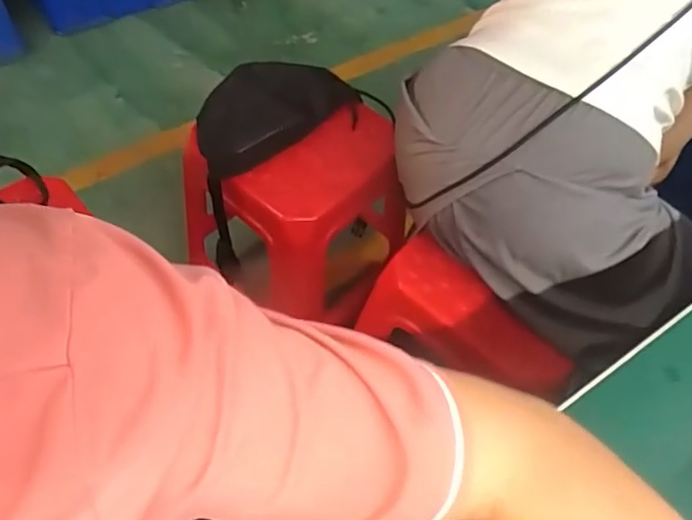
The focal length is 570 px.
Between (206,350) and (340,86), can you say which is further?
(340,86)

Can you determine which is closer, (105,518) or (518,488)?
(105,518)

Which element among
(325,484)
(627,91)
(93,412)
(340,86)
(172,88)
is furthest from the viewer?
(172,88)

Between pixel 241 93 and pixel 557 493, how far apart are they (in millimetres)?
765

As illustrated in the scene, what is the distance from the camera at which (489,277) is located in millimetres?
723

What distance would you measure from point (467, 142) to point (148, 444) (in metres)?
0.590

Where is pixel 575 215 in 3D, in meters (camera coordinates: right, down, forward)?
(0.259, -0.050, 0.643)

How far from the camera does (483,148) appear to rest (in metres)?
0.677

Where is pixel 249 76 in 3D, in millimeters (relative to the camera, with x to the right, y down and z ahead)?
(-148, -281, 869)

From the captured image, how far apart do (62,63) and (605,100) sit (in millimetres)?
1601

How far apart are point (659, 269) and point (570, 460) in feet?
1.780

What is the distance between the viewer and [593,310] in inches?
27.05

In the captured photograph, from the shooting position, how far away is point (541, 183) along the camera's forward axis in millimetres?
643

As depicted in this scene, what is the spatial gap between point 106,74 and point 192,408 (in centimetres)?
174.2

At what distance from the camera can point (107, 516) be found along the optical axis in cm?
17.3

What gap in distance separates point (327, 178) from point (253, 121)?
0.148m

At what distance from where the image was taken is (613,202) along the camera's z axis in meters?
0.645

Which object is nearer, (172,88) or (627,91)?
(627,91)

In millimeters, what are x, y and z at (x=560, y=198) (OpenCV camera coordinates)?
(242, -69, 643)

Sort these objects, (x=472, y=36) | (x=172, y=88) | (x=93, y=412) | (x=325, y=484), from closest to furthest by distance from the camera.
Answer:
(x=93, y=412), (x=325, y=484), (x=472, y=36), (x=172, y=88)

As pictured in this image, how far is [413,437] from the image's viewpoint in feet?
0.680

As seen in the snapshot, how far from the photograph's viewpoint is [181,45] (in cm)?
177.8

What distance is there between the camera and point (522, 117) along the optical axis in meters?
0.654
